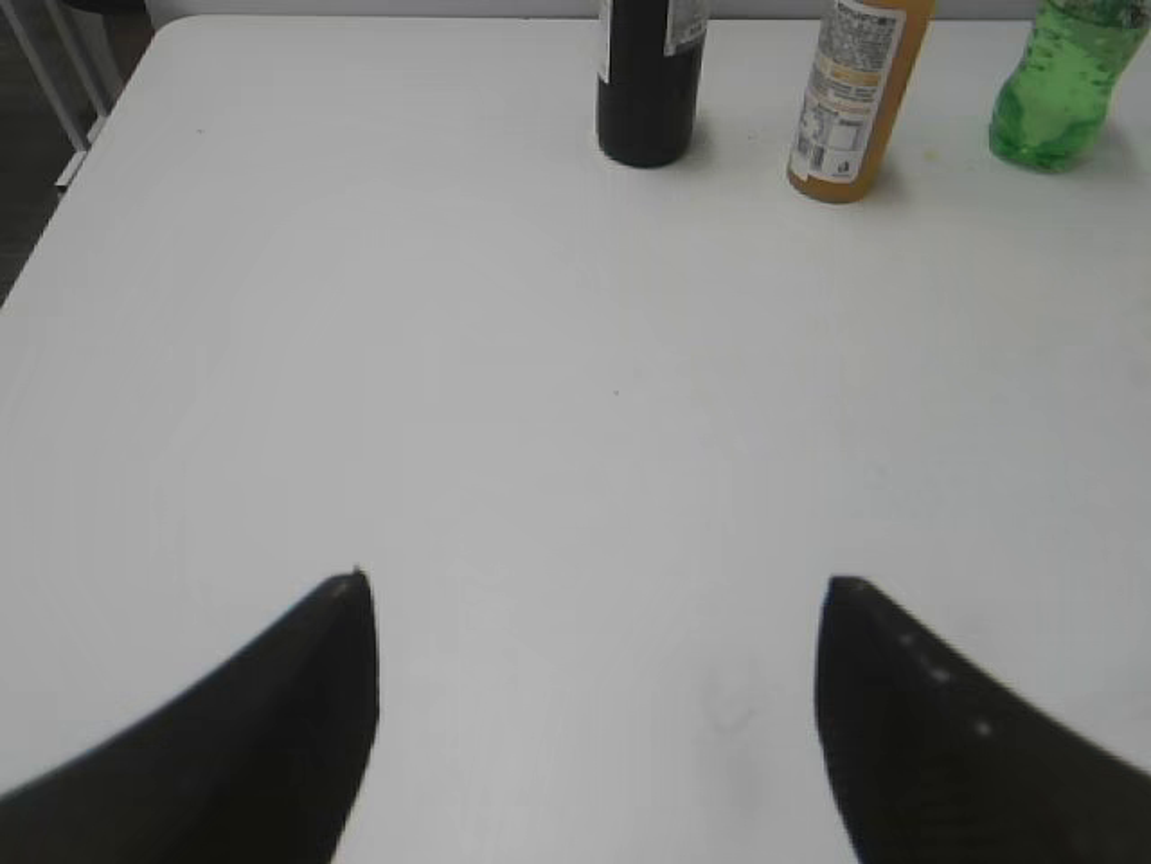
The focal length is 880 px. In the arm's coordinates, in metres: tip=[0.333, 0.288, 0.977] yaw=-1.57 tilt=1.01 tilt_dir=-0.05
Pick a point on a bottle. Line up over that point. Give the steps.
Bottle: at (869, 40)
Going straight down, the gripper lands: below the picture
Error right in the picture ≈ 0.151 m
Error up in the picture ≈ 0.372 m
Picture right, in the arm's axes = (cos(yaw), sin(yaw)) = (cos(-1.57), sin(-1.57)) = (0.001, -1.000)
Picture up, in the arm's axes = (-sin(yaw), cos(yaw)) = (1.000, 0.001)
Move = error right * picture right + error up * picture up = 0.151 * (0.001, -1.000) + 0.372 * (1.000, 0.001) = (0.372, -0.151) m
Goal = tip + move = (0.333, 0.288) + (0.372, -0.151) = (0.705, 0.137) m
Distance to move = sqrt(0.372^2 + (-0.151)^2) = 0.401 m
Lined up before the move (within 0.02 m)? 0.401 >= 0.02, so no
